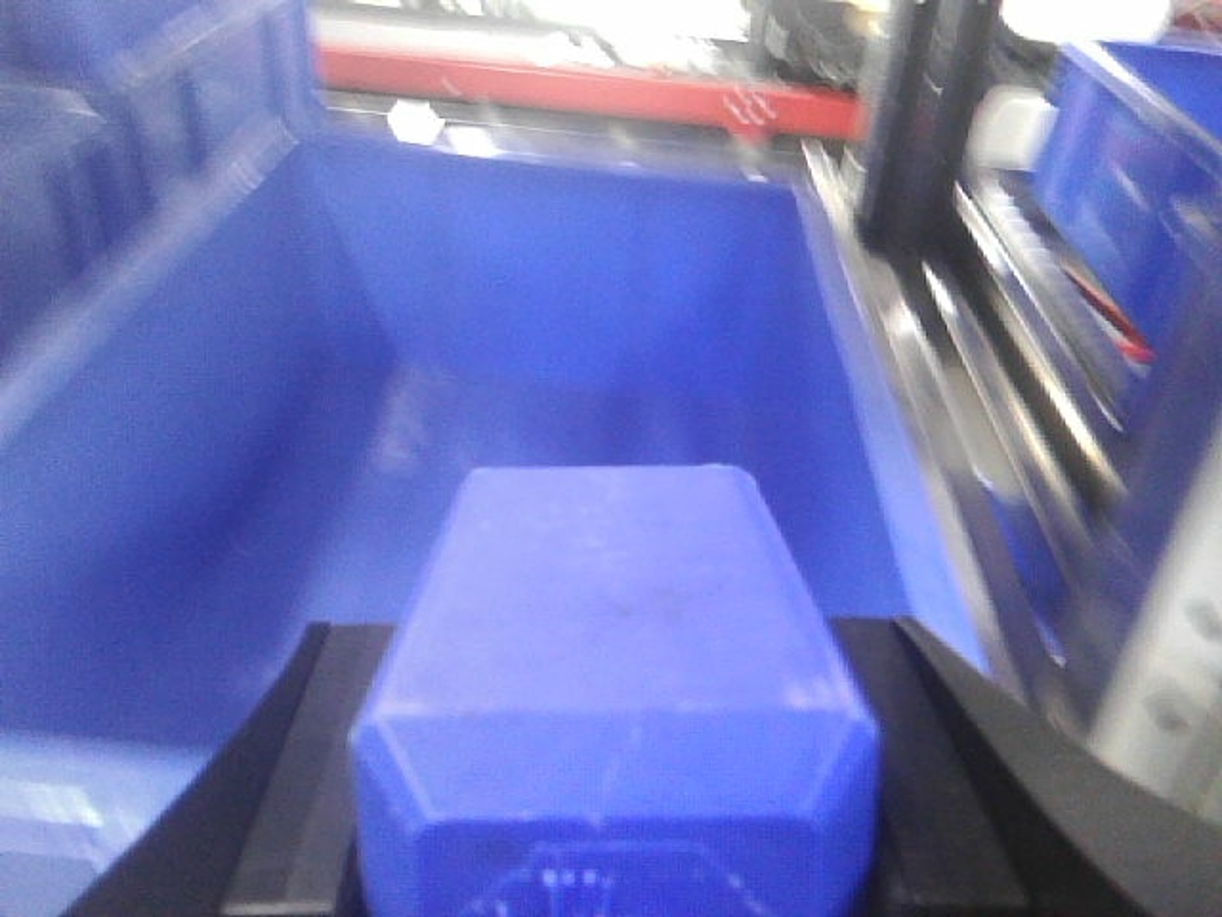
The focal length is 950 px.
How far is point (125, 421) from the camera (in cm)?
41.8
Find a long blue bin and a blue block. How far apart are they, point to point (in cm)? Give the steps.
Long blue bin: at (340, 323), depth ~ 66.4 cm
Blue block: at (617, 721), depth ~ 7.1 cm
Difference in the image plane ~ 21.1 cm
Depth difference = 66.4 - 7.1 = 59.3 cm
Total distance = sqrt(difference in the image plane**2 + depth difference**2) = sqrt(21.1**2 + 59.3**2) = 62.9 cm
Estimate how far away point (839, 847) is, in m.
0.070
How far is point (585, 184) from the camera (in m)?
0.615
